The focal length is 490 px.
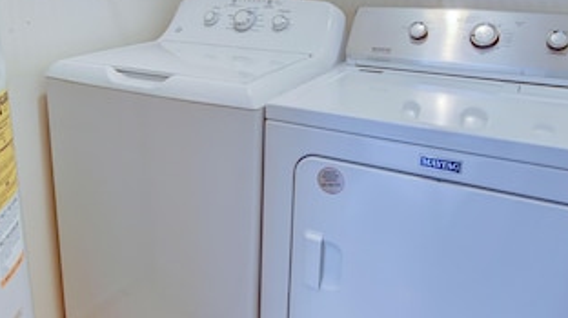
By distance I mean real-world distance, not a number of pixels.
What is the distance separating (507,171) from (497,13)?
749 mm

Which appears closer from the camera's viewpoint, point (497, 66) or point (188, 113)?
point (188, 113)

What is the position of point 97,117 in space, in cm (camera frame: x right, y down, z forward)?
(-56, -12, 139)

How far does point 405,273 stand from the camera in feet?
3.96

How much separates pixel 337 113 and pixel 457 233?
1.15 feet

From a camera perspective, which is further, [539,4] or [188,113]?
[539,4]

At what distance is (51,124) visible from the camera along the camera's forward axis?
148cm

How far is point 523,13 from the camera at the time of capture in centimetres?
159

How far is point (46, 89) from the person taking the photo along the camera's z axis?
1497 millimetres

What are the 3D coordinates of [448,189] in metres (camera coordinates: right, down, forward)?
(0.33, 0.06, 1.11)

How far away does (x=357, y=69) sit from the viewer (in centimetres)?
168

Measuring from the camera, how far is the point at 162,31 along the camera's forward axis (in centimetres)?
206

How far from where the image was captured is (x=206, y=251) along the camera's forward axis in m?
1.39

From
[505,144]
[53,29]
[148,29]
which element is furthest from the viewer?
[148,29]

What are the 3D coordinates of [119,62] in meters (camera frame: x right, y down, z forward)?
(-0.51, -0.30, 1.45)

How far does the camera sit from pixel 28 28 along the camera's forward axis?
1423mm

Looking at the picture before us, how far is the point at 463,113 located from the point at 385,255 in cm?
38

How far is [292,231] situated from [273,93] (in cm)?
35

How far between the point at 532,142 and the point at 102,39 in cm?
141

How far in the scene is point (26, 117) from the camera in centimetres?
149

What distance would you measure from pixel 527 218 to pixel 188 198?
0.78m

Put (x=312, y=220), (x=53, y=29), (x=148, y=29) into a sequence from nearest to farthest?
(x=312, y=220), (x=53, y=29), (x=148, y=29)

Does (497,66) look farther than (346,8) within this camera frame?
No
